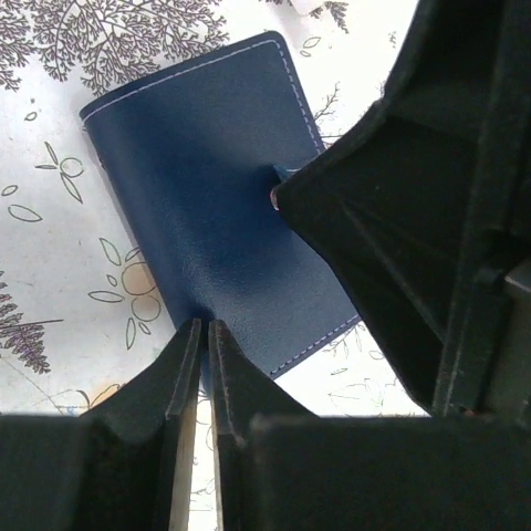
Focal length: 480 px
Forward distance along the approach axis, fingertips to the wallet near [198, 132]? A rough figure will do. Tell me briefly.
About 5 cm.
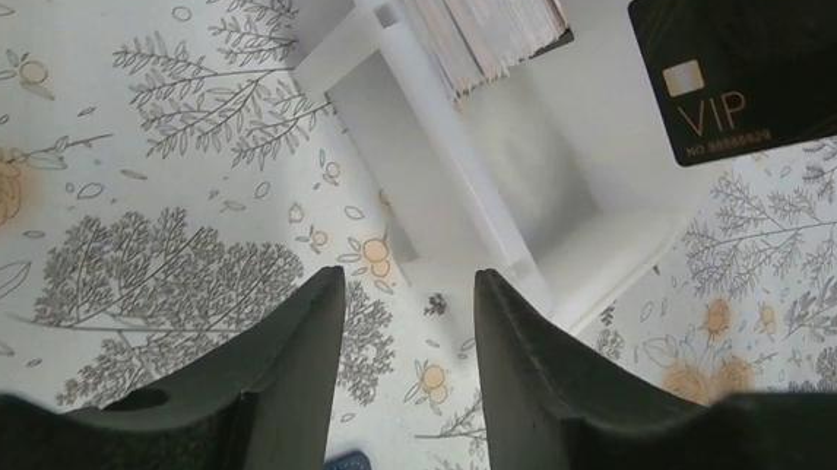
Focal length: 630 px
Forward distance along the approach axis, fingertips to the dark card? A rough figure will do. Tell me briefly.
About 5 cm.
